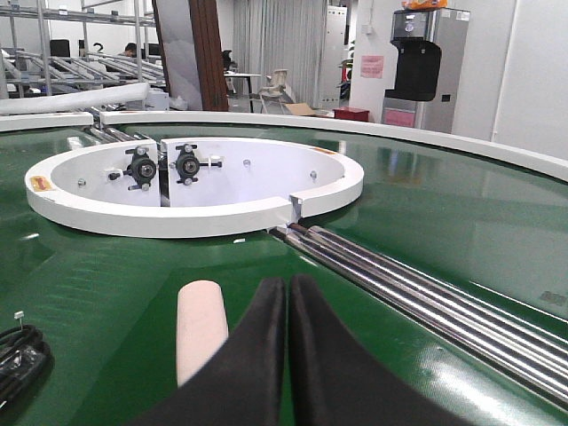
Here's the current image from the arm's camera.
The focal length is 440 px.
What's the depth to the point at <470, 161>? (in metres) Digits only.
1.23
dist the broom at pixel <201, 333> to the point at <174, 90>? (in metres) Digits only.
2.24
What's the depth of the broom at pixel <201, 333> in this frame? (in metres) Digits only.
0.33
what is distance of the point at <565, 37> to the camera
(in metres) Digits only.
3.13
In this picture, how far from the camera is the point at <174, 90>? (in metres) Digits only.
2.39
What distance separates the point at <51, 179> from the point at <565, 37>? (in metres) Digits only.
3.56
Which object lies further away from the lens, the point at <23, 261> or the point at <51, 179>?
point at <51, 179>
